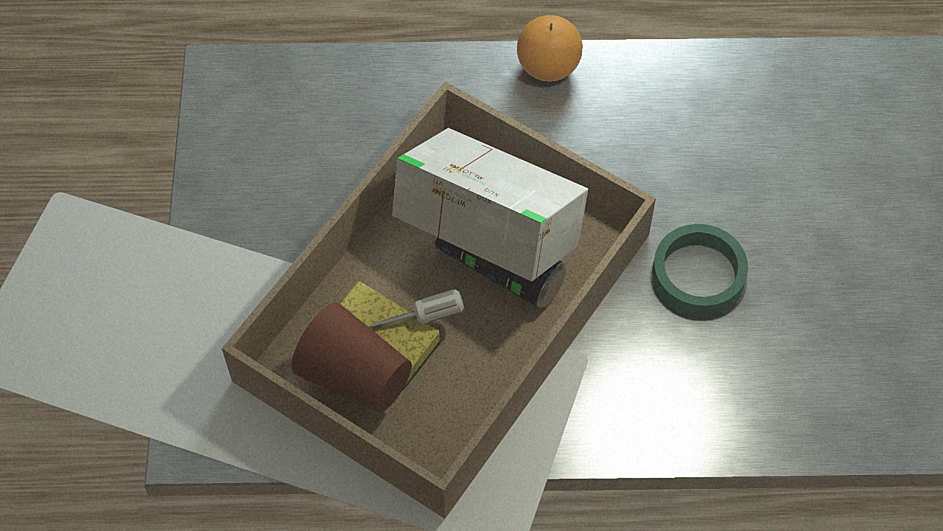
> Checking: how far is the surface at (124,237) from my camera right now in feet? Round it.
6
> Estimate the camera's range to the screwdriver @ (429,309). Use feet. Round it.
5
> Guess how far the box @ (489,203) is from the lens. Use feet. Round it.
5
